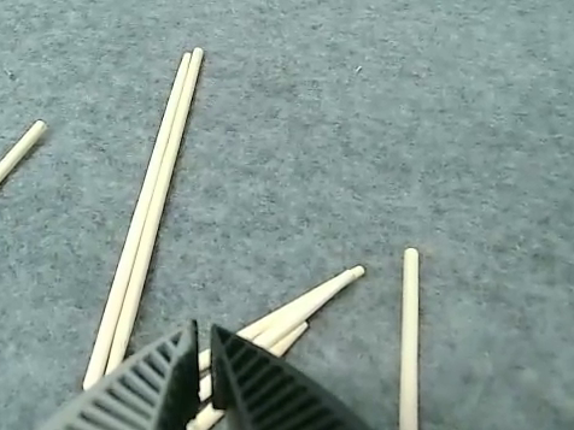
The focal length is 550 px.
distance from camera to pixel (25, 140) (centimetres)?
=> 24.9 cm
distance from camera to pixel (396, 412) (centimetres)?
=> 19.3 cm
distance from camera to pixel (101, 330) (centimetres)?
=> 19.4 cm
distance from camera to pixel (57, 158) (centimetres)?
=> 25.0 cm
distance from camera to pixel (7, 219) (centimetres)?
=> 22.5 cm
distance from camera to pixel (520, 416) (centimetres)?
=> 19.8 cm
